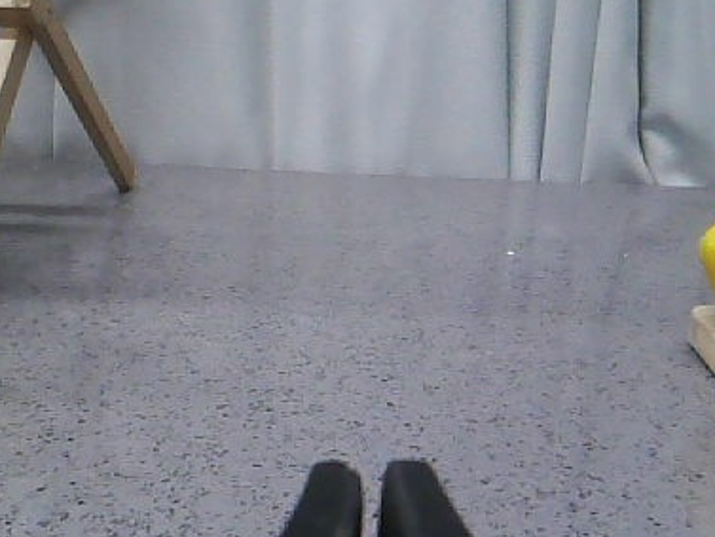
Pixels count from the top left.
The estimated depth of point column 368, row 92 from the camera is 0.76 m.
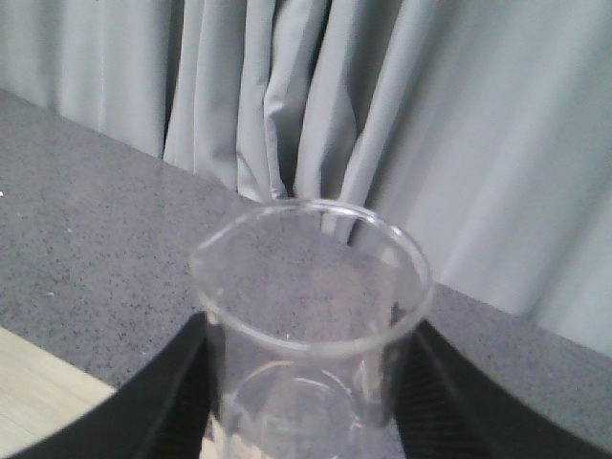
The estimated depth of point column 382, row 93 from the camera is 0.48 m.
